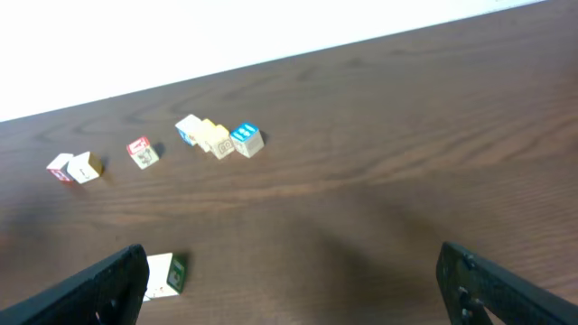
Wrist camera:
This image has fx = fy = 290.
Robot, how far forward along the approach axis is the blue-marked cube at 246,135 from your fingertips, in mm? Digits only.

287

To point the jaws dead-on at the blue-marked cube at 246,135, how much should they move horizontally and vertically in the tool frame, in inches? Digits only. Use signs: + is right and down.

[-2.1, 2.2]

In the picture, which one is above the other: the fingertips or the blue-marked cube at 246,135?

the blue-marked cube at 246,135

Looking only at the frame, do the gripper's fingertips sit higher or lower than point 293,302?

higher

